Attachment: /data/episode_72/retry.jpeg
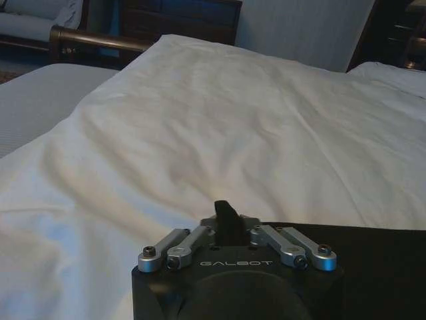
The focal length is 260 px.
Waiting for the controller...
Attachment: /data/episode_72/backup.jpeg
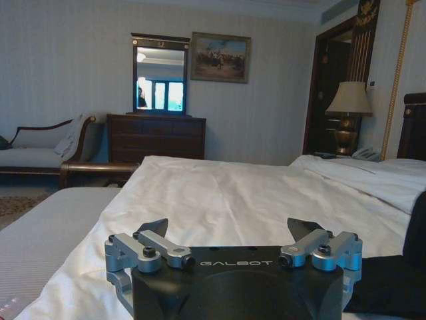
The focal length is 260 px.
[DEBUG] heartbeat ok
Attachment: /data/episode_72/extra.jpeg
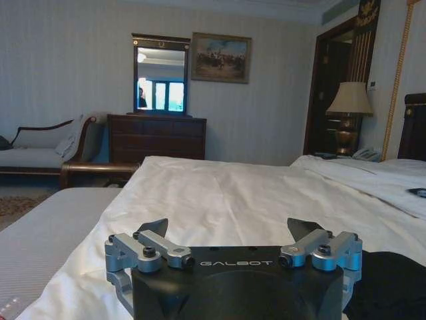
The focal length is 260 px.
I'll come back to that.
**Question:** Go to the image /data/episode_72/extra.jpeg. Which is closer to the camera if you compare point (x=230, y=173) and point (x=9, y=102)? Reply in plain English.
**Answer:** That's point (x=230, y=173).

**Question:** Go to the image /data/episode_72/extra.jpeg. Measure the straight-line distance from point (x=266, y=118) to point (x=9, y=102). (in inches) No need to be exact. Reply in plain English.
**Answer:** Straight line: 132 in.

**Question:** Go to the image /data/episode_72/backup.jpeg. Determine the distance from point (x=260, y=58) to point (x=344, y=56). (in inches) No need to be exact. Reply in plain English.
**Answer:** That's roughly 42 in.

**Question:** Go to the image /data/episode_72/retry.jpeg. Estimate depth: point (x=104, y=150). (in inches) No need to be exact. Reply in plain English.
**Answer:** Around 12 in.

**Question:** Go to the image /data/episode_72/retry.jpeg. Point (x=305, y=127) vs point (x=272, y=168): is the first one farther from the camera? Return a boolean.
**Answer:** true

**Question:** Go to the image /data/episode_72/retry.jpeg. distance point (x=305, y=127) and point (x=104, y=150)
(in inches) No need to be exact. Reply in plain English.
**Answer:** That's roughly 13 in.

